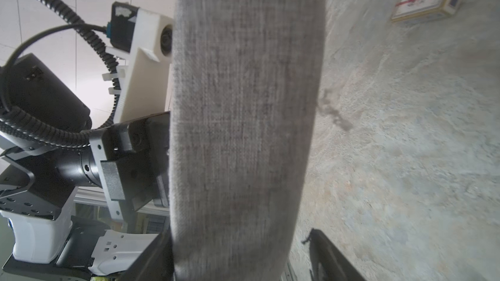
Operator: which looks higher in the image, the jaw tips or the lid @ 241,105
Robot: the lid @ 241,105
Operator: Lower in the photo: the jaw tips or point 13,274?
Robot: point 13,274
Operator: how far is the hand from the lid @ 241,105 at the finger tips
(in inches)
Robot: about 2.6 inches
